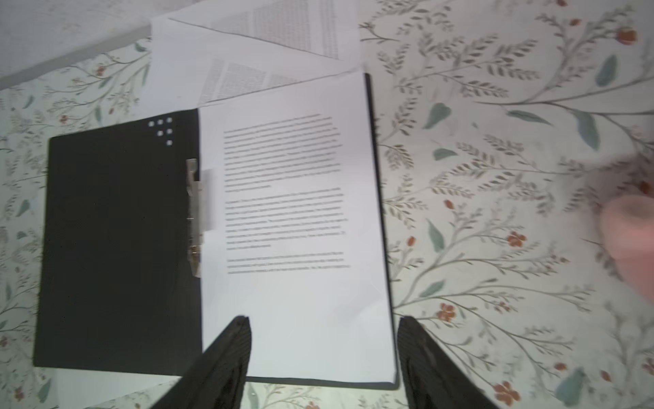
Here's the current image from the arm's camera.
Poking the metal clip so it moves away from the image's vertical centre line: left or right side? right
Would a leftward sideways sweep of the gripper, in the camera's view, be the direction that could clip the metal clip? yes
